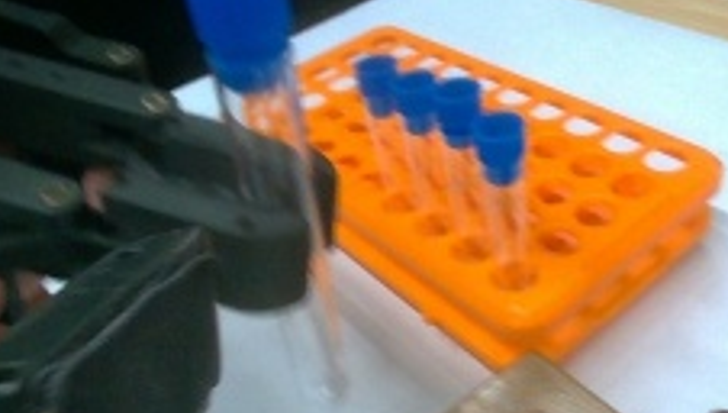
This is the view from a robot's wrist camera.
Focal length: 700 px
<question>Estimate the distance from the camera to the point at (320, 230). Use centimetres.</question>
<answer>14.7</answer>
<question>Now determine: the point at (433, 256) or the point at (459, 91), which is farther from the camera?</question>
<answer>point at (433, 256)</answer>
<question>Quick one: depth of the point at (597, 143), in centimetres?</question>
<answer>29.7</answer>
<question>Is the point at (259, 214) further away from the camera than the point at (713, 279)? Write 1 for yes and 0 for no.</question>
<answer>0</answer>
<question>What's the camera depth reading for the point at (381, 201), in centimetres?</question>
<answer>30.3</answer>
<question>How far do you reckon the point at (713, 279) is from the point at (259, 214), in centimetres?</question>
<answer>22.7</answer>
<question>In the actual world, the point at (320, 230) is how far from the point at (433, 256), in centimetres?</question>
<answer>12.4</answer>
